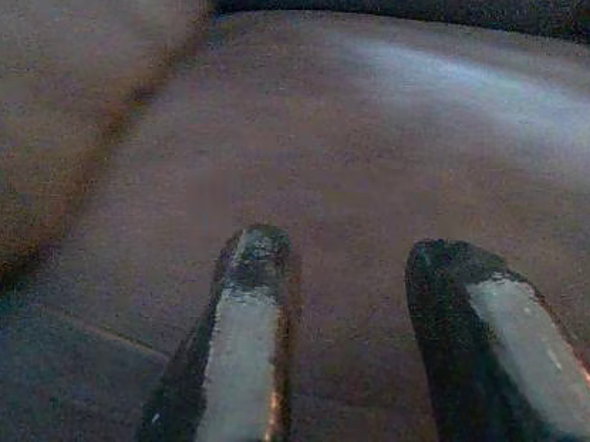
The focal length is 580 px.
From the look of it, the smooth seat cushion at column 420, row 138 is 37.2 cm from the camera.
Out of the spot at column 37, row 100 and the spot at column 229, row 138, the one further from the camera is the spot at column 229, row 138.
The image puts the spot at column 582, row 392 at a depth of 5.8 cm.
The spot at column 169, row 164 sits 34.3 cm from the camera.
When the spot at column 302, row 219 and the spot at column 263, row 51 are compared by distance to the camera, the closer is the spot at column 302, row 219.
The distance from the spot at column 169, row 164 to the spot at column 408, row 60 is 23.9 cm.
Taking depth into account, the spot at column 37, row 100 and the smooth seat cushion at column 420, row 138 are 22.7 cm apart.
